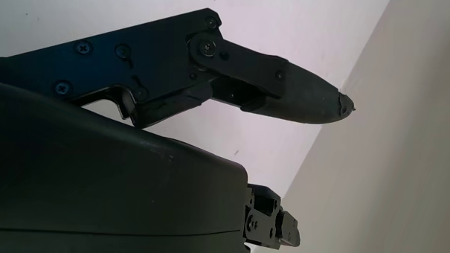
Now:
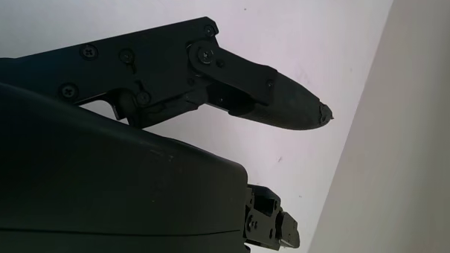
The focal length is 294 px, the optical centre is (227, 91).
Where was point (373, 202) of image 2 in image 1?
[334, 207]
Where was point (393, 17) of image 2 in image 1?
[382, 28]
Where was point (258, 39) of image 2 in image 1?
[230, 31]
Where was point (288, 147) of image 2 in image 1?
[252, 142]
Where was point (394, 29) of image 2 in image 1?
[381, 40]
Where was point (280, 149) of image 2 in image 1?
[242, 143]
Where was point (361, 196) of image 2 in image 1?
[323, 199]
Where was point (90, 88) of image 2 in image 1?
on the gripper
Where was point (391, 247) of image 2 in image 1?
[345, 251]
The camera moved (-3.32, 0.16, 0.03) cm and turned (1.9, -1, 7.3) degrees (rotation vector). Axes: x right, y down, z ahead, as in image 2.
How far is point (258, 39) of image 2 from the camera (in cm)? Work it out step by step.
Same point in image 1: (230, 31)
Lens distortion: small
Without the rotation = (230, 31) rotated by (-1.9, 1, -7.3) degrees = (228, 41)
Shift in x = 228 - 258 = -30 px
Pixels from centre = 228 - 227 = 1 px
Depth = (focal length * move right - pixels from centre * move ahead) / shift = (294 * (-3.32) - 1 * 0.03) / (-30) = (-976.08 - 0.03) / (-30) = -976.11 / (-30) = 32.5 cm
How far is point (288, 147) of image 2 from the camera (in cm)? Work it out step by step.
Same point in image 1: (252, 142)
Lens distortion: small
Without the rotation = (252, 142) rotated by (-1.9, 1, -7.3) degrees = (264, 148)
Shift in x = 264 - 288 = -24 px
Pixels from centre = 264 - 227 = 37 px
Depth = (focal length * move right - pixels from centre * move ahead) / shift = (294 * (-3.32) - 37 * 0.03) / (-24) = (-976.08 - 1.11) / (-24) = -977.19 / (-24) = 40.7 cm
